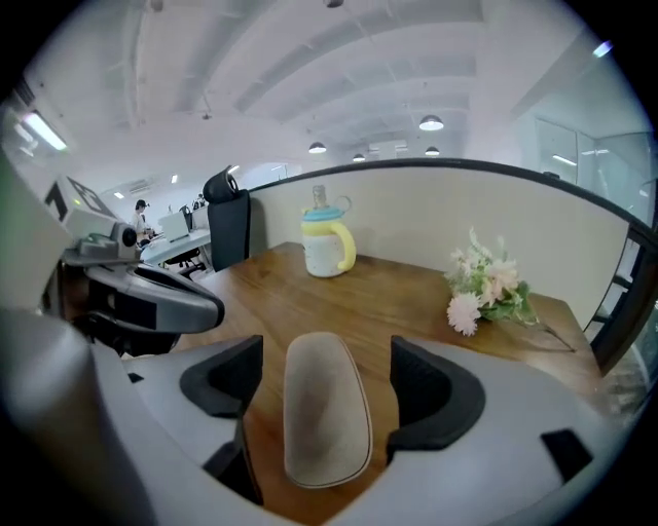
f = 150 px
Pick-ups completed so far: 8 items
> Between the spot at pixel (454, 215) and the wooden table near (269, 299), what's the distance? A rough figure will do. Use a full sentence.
The straight-line distance between the spot at pixel (454, 215) and the wooden table near (269, 299) is 474 mm.
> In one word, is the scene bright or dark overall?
Bright
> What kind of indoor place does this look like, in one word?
Office
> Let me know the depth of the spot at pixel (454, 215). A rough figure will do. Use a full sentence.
Along the camera's viewing axis, the spot at pixel (454, 215) is 301 mm out.
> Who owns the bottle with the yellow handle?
Can't tell from the photo.
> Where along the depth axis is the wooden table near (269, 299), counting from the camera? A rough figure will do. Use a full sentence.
The photo places the wooden table near (269, 299) at a depth of 326 mm.
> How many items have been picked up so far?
8 items
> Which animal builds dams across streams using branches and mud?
The beaver
